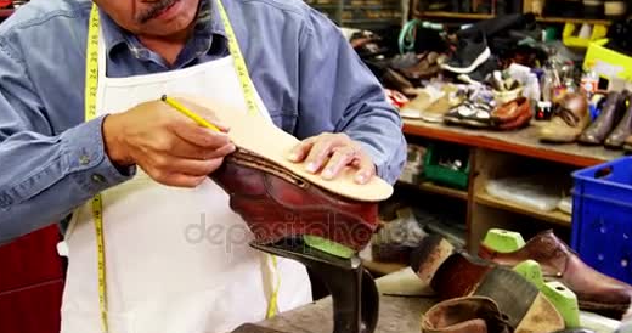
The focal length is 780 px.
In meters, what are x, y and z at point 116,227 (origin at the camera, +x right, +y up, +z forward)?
(-0.32, -0.10, 1.25)

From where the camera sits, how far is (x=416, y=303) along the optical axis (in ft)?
4.43

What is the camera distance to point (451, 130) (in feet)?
9.79

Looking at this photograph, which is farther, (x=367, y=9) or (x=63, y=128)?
(x=367, y=9)

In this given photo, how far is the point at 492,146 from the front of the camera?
9.34ft

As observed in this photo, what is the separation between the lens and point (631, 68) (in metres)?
3.39

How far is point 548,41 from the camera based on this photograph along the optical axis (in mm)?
3924

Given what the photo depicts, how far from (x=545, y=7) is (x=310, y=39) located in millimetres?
3863

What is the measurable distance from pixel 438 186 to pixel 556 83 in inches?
25.2

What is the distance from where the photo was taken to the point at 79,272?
1284 millimetres

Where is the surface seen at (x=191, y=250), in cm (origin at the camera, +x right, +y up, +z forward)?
(-20, -14, 128)

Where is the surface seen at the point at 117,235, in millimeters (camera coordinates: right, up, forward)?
(-320, -111, 1256)

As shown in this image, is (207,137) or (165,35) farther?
(165,35)

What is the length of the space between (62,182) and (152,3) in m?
0.30

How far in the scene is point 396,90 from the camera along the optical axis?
3412mm

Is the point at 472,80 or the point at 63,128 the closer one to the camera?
the point at 63,128

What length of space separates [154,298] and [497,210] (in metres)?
2.03

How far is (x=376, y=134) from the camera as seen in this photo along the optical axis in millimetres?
1323

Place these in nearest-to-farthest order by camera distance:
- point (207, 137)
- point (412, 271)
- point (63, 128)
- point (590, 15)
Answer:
1. point (207, 137)
2. point (63, 128)
3. point (412, 271)
4. point (590, 15)

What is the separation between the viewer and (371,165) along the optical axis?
111 cm

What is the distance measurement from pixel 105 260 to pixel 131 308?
89 millimetres

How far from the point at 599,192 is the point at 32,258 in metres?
1.72

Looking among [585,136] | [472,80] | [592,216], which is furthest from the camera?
[472,80]
